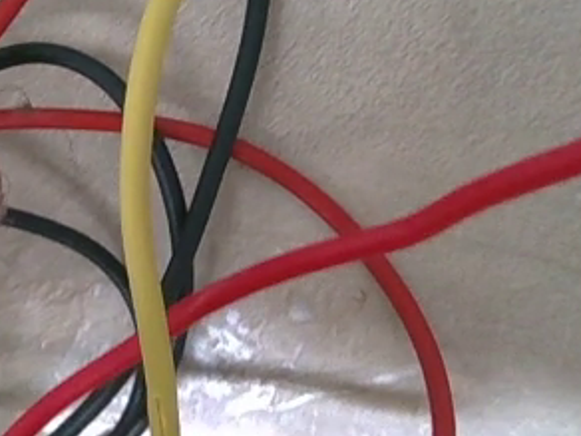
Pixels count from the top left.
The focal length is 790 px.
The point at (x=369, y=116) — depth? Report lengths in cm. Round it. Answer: It's 12 centimetres away.
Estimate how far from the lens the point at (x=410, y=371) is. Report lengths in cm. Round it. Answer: Roughly 12 centimetres from the viewpoint.
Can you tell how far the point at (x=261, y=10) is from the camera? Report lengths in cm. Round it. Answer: The point at (x=261, y=10) sits about 11 centimetres away.
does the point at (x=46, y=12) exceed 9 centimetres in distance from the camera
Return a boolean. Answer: True
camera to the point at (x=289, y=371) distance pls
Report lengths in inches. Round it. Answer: It's roughly 5 inches from the lens.
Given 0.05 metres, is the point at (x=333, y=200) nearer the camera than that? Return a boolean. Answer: False
